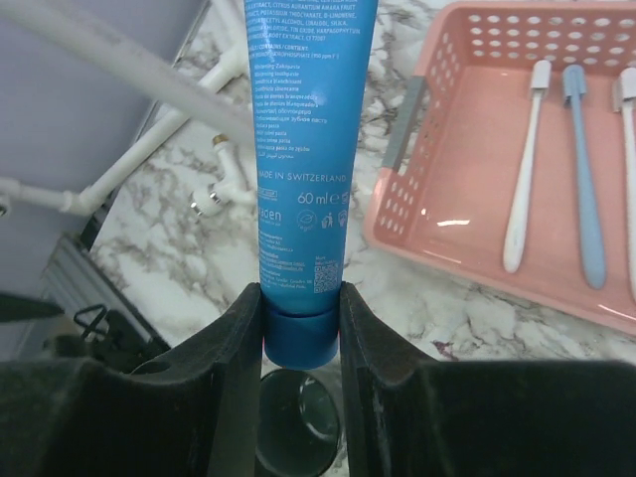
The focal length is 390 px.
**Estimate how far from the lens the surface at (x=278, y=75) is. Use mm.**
111 mm

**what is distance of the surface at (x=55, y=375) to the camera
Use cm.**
3 cm

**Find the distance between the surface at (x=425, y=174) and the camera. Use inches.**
15 in

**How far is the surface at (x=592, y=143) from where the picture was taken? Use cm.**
32 cm

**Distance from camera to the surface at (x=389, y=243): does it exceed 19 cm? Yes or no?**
yes

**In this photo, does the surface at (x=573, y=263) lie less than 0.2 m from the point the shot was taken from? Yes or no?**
no

